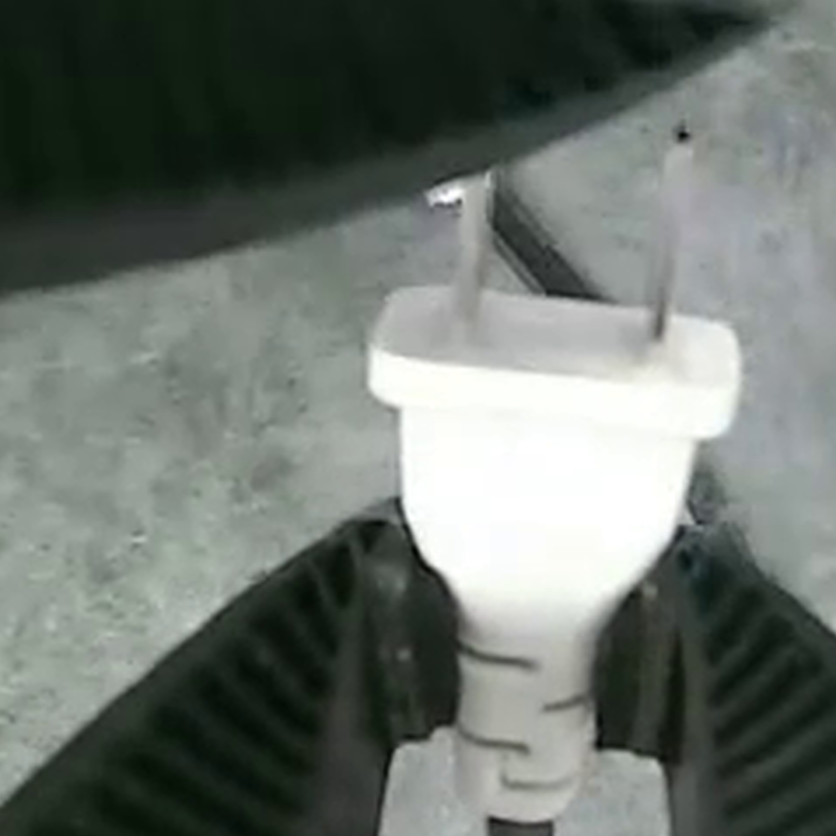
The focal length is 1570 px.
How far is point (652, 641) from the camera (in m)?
0.121
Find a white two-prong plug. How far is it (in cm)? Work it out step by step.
Position in the image: (557, 421)
Edge pixels: (409, 524), (693, 461)
Apparent span = √((693 - 409)² + (524 - 461)²) = 291 px
True span ≈ 2.3 cm
Depth = focal length × true span / apparent span = 1570 × 2.3 / 291 = 12.4 cm
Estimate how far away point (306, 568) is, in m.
0.121
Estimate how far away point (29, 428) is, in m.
0.215
